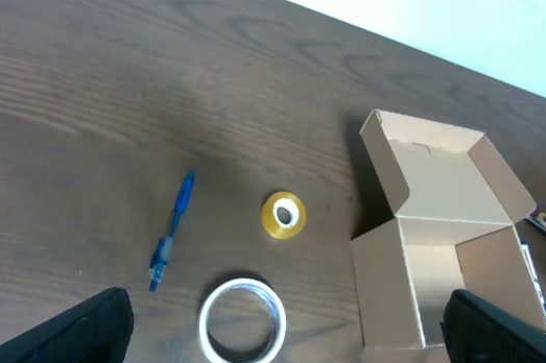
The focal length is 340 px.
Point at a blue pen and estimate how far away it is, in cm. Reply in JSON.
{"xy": [159, 260], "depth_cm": 35.3}
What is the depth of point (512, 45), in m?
0.681
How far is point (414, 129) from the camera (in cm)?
46.4
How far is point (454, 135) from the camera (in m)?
0.482
